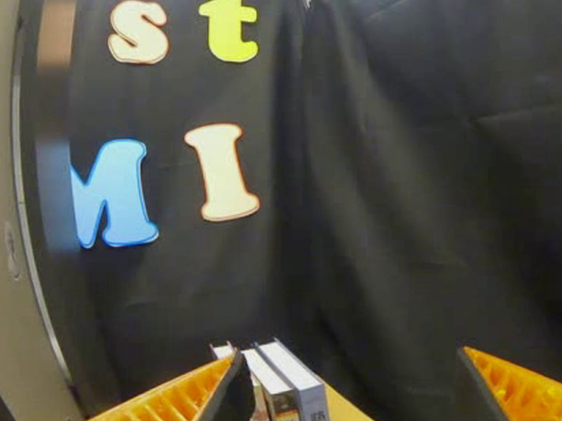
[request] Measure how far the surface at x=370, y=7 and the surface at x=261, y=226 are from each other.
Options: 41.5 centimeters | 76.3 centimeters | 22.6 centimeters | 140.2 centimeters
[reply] 76.3 centimeters
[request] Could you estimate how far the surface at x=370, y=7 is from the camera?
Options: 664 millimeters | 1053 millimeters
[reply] 1053 millimeters
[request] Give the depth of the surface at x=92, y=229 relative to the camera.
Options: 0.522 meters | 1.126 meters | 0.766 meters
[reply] 1.126 meters
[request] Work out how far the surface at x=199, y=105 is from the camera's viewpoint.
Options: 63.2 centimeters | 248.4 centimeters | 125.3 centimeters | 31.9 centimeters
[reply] 125.3 centimeters
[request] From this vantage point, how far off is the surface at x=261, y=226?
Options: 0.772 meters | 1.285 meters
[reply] 1.285 meters
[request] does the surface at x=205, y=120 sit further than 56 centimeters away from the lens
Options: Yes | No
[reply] Yes
